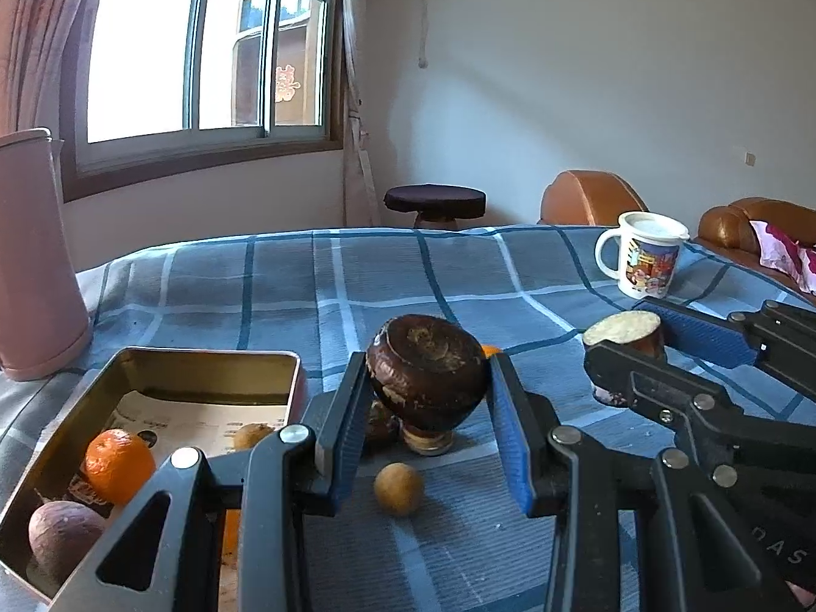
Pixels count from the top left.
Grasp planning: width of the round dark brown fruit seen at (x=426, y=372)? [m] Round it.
0.04 m

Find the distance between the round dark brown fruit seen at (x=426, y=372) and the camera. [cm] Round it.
10 cm

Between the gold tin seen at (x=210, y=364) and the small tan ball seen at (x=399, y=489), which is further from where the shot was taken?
The gold tin

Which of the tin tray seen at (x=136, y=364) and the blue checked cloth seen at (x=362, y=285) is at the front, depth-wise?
The tin tray

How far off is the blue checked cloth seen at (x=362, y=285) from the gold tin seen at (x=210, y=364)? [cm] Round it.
20 cm

